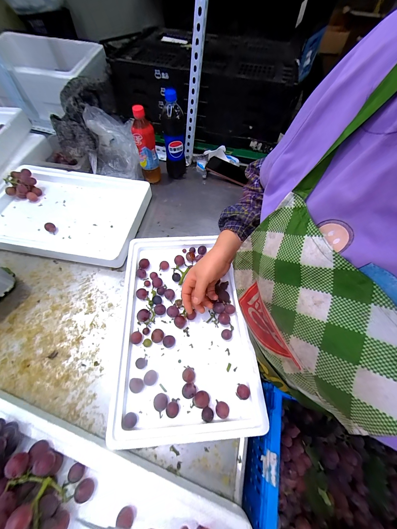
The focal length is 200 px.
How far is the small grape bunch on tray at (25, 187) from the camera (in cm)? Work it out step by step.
Edges: (5, 191), (42, 191)
True size ≈ 11.6 cm
Size in pixels = 42 − 5 = 37 px
Distance = focal length × true size ÷ size in pixels = 200 × 11.6 ÷ 37 = 62.7 cm
